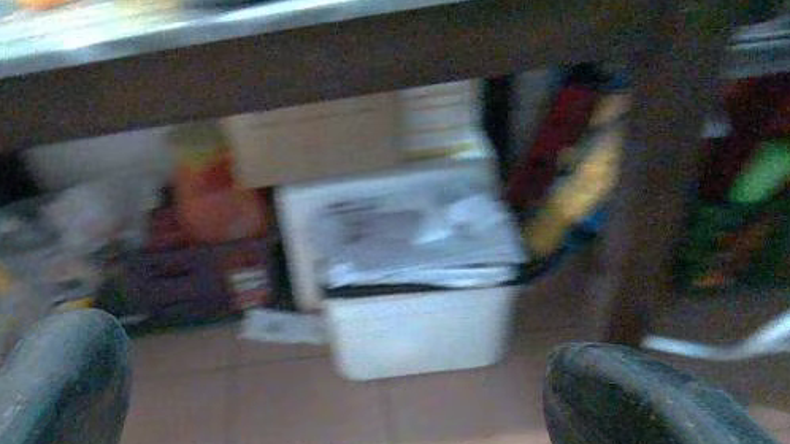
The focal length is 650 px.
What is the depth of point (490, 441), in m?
1.022
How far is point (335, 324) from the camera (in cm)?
104.8
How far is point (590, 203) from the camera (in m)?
1.014
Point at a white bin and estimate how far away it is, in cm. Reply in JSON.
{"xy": [438, 330], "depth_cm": 106.0}
